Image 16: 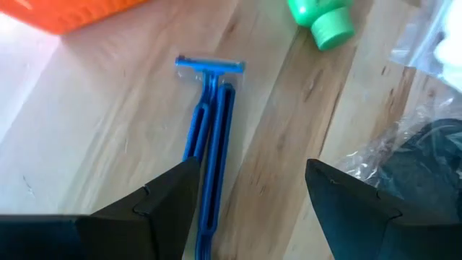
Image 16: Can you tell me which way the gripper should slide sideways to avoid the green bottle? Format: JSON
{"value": "left"}
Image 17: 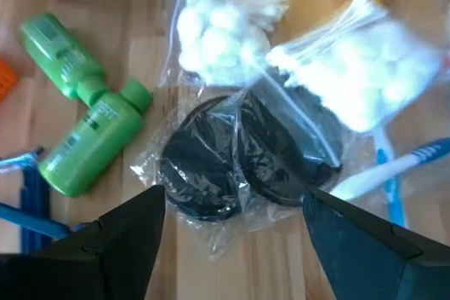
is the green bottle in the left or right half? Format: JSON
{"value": "left"}
